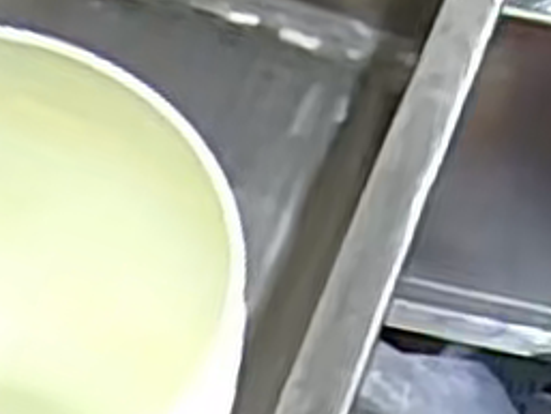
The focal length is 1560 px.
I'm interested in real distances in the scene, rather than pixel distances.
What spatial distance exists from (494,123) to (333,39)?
0.814 ft

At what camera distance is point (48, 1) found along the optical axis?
52.42 inches

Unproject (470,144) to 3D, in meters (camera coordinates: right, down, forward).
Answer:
(0.191, -0.061, 1.538)

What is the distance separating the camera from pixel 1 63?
2.723 ft

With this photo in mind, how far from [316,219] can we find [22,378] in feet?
0.976

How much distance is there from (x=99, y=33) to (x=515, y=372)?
62.1cm

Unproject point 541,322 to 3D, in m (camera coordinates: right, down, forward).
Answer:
(0.284, 0.124, 1.674)

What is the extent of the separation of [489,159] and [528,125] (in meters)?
0.075

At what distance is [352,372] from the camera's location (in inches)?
35.01

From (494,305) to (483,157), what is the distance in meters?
0.204

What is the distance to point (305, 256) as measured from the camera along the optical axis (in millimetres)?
1206

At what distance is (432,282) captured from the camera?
5.494ft

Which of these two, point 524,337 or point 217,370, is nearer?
point 217,370

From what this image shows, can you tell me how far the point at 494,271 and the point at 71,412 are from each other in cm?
73.4

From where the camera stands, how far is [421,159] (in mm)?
1000

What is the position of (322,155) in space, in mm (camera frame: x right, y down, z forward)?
(38, -41, 1250)

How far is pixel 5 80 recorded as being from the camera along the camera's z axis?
2.767 ft

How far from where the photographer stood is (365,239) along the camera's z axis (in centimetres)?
96.3

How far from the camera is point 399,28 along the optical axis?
1.318m
